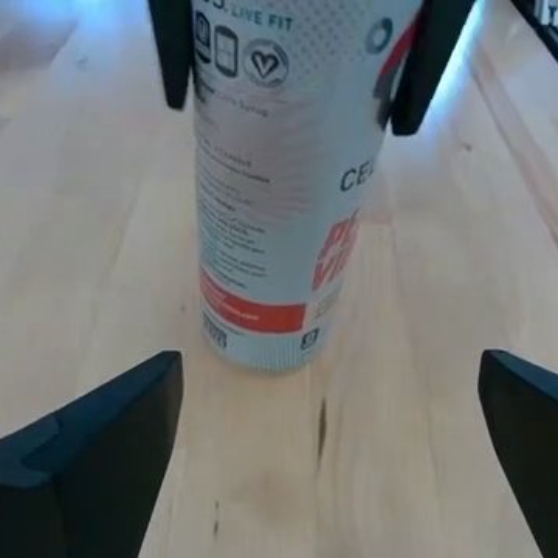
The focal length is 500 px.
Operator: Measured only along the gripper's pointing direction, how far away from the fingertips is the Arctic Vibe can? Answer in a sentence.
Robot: Projected onto the approach axis, the distance from the fingertips to the Arctic Vibe can comes to 1.8 cm.
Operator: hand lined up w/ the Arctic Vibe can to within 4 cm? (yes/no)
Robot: No
